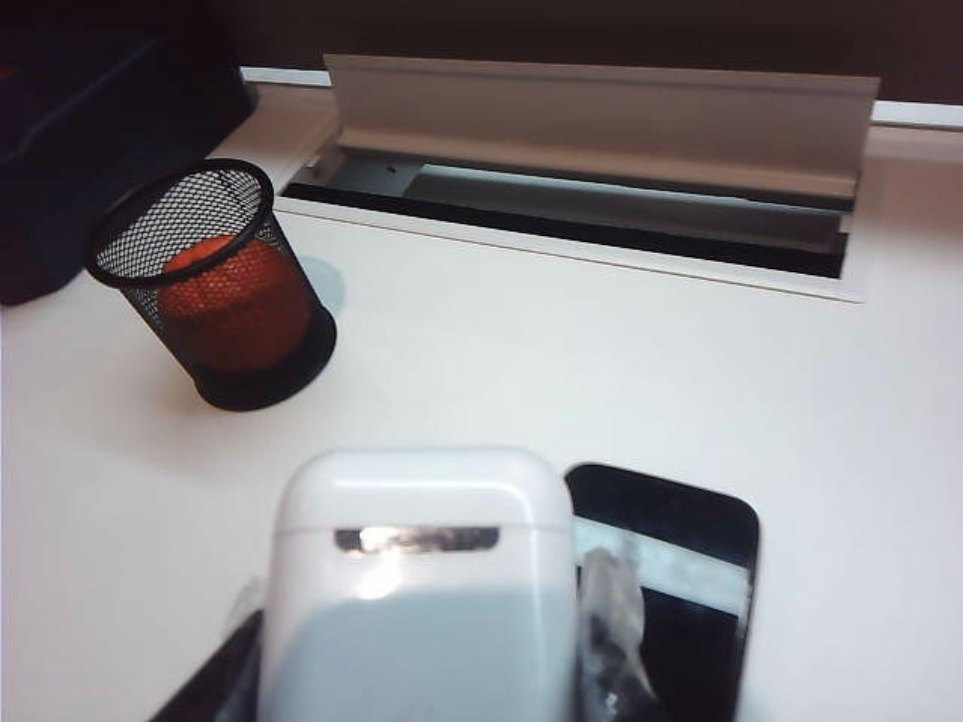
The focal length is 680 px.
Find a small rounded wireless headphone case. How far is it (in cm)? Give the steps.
Pixel: (420, 602)
Edges: (268, 585), (575, 585)
Size in pixels = 575 − 268 = 307 px
Actual size ≈ 4.2 cm
Distance from the camera = focal length × actual size / size in pixels = 680 × 4.2 / 307 = 9.3 cm
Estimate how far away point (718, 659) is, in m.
0.236
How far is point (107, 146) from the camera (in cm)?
47.6
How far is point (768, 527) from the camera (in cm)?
27.5
